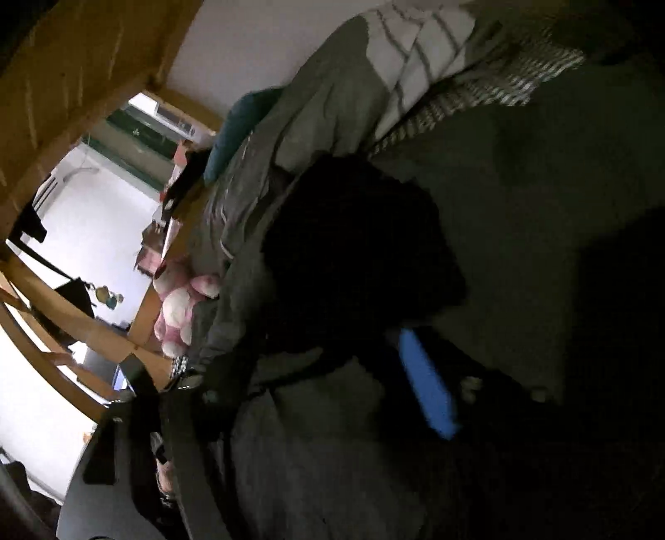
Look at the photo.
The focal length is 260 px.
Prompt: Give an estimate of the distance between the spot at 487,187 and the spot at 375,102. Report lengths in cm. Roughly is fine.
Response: 26

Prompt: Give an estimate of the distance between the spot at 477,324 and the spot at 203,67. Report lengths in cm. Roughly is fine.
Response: 143

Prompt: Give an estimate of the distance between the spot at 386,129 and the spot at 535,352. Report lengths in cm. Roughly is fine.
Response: 34

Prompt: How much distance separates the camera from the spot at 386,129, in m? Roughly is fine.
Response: 0.33

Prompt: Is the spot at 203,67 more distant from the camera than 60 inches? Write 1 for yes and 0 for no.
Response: 0

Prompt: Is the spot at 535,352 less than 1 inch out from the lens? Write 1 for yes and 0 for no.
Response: 0

